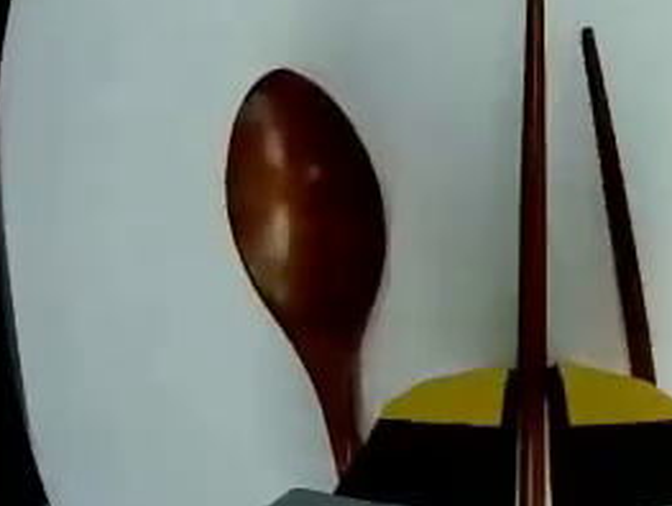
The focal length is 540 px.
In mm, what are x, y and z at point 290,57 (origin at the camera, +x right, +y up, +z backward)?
(-13, 48, -131)

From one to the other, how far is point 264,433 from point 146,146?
86 millimetres

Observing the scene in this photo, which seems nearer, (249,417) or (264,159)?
(264,159)

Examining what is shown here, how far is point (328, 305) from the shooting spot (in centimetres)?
12.7

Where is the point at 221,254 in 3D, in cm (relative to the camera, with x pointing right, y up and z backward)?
(-3.2, -0.1, -14.7)

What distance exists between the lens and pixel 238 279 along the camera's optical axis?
146 millimetres

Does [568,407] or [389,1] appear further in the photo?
[389,1]

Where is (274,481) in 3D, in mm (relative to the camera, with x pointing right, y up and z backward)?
(-23, -69, -155)

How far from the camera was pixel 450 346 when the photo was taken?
129 mm

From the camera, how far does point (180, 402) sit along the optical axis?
162 mm

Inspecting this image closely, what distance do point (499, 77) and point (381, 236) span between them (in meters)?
0.04

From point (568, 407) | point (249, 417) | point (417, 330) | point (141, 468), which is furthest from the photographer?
point (141, 468)

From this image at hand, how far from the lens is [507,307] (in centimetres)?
12.2

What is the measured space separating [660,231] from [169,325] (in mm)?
136

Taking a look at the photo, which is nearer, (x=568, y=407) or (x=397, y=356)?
(x=568, y=407)

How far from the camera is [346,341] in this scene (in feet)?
0.43

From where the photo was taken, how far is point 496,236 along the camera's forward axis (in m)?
0.12

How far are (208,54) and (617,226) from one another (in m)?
0.11

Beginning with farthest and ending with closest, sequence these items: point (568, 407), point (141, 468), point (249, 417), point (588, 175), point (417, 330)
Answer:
1. point (141, 468)
2. point (249, 417)
3. point (417, 330)
4. point (588, 175)
5. point (568, 407)

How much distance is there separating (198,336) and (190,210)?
0.116 ft

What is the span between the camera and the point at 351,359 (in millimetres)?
132

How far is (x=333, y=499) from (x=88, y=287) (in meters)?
0.13

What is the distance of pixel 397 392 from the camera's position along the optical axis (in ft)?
0.45
